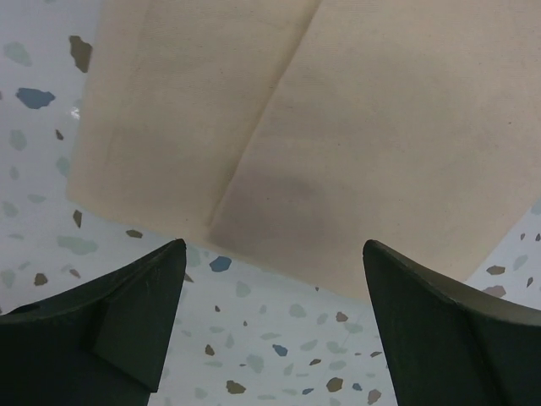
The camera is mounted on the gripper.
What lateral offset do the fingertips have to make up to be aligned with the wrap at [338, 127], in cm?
3.1 cm right
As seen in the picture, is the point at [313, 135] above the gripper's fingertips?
yes
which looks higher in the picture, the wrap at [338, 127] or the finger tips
the wrap at [338, 127]
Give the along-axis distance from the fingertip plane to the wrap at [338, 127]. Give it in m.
approx. 0.053 m
